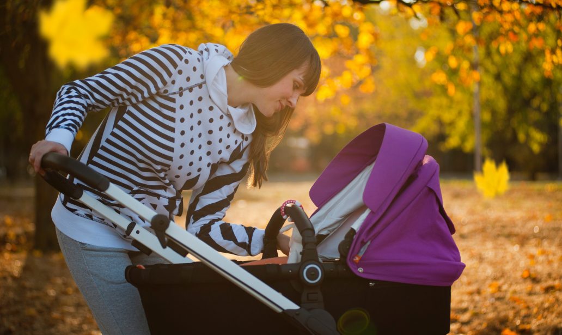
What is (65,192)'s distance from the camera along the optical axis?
1865 mm

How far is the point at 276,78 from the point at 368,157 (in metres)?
0.50

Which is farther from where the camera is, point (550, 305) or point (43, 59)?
point (43, 59)

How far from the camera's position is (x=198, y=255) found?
171cm

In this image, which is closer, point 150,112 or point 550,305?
point 150,112

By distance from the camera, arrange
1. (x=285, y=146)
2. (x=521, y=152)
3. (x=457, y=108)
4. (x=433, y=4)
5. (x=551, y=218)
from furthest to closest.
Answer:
(x=285, y=146) → (x=521, y=152) → (x=457, y=108) → (x=551, y=218) → (x=433, y=4)

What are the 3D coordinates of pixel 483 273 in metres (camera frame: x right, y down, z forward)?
(2.11, 1.10, 5.50)

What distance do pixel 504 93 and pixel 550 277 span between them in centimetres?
1047

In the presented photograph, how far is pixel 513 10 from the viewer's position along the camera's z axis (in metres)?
3.63

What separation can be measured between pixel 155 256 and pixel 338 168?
0.85 metres

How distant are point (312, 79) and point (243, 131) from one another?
1.19ft

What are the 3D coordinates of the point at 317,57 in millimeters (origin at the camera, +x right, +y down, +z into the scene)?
(153, -459, 2207)

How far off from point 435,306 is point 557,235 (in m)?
5.96

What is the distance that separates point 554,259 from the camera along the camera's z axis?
5633mm

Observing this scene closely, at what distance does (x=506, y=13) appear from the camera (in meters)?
3.63

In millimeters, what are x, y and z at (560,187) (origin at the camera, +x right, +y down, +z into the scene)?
(7156, 502, 13539)

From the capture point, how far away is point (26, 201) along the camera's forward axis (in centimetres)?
1484

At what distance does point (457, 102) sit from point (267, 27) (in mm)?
15043

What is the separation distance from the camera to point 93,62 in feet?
31.8

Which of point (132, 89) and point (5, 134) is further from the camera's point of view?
point (5, 134)

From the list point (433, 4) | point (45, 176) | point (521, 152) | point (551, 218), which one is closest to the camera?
point (45, 176)

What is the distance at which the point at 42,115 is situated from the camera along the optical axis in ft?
22.5

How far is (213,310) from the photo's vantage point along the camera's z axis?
1.80 metres
